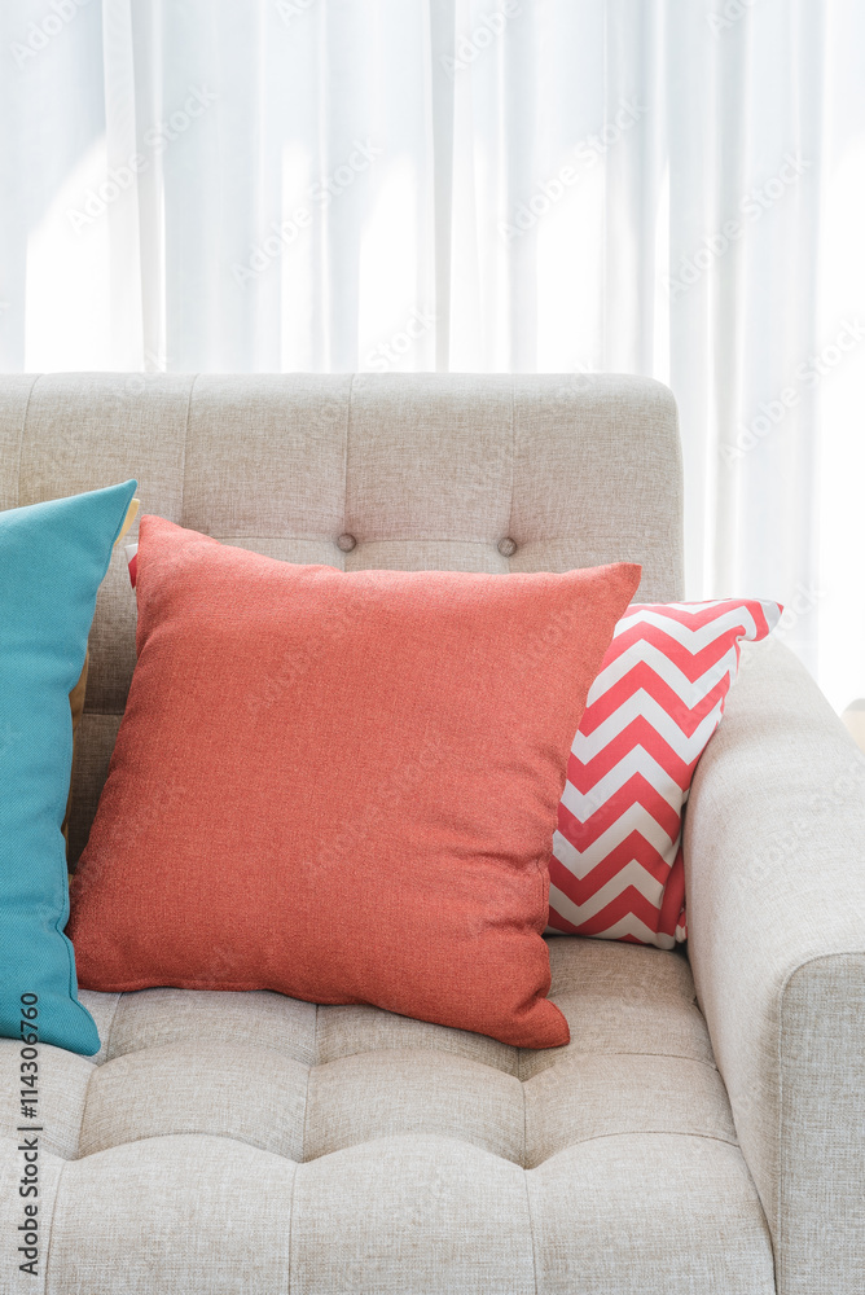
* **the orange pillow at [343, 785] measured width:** 45.5 centimeters
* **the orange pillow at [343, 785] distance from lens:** 135.1 centimeters
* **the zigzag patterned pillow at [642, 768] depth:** 146.7 centimeters
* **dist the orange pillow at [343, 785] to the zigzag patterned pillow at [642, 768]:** 29.8 centimeters
